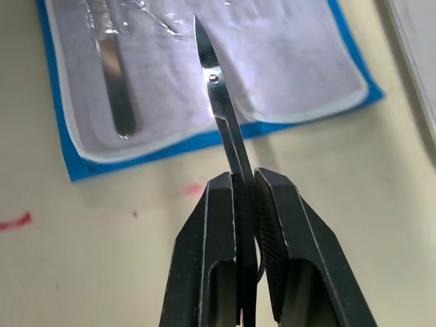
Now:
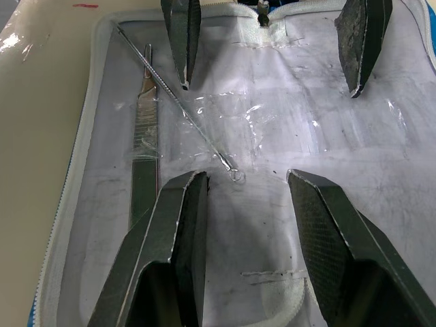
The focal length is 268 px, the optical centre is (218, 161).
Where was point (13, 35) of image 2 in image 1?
out of view
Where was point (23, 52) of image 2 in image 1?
out of view
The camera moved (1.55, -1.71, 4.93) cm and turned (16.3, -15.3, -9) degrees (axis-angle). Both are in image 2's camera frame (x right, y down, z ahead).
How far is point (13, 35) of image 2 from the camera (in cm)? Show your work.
Match in image 1: out of view, so can't triangulate
Depth by eye ≈ 14.5 cm
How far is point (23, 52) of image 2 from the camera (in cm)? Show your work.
Match in image 1: out of view, so can't triangulate
Depth by eye ≈ 14.2 cm
